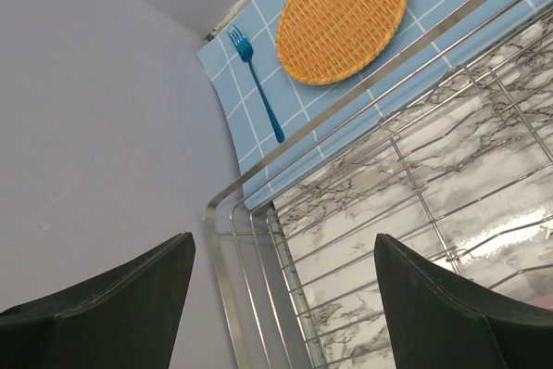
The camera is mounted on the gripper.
The horizontal offset in the image from the tool tip to the placemat at <297, 102> is five millimetres to the right.
Projected onto the approach axis, the distance from the fingertips to the rack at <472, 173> comes to one hundred fifty-five millimetres.
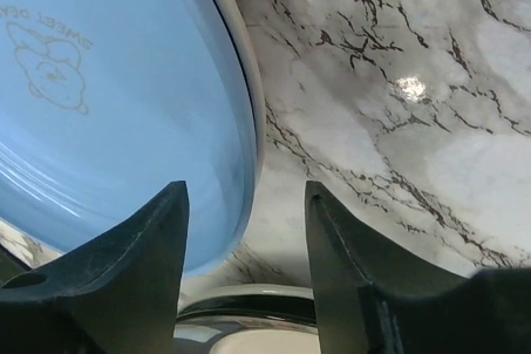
The horizontal offset in the image from the tool tip to the blue plate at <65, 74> is seventy-one millimetres to the left.
Projected onto the approach axis, the distance from the fingertips to the blue plate comes to fifty millimetres.
